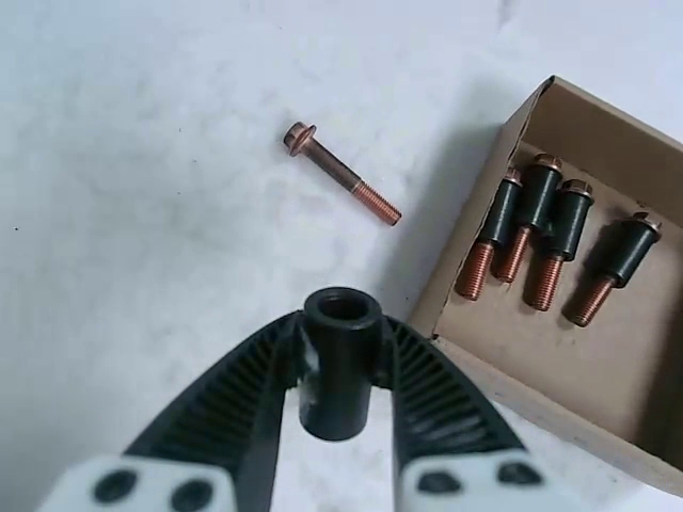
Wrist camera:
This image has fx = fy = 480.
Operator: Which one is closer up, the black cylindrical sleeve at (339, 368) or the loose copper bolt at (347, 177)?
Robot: The black cylindrical sleeve
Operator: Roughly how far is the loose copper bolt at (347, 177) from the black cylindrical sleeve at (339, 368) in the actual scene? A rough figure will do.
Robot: ~6 in
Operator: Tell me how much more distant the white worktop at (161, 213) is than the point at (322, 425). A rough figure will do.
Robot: ~5 in
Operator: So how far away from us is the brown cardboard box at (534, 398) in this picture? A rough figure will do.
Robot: ~8 in
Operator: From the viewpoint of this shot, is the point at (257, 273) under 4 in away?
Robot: No
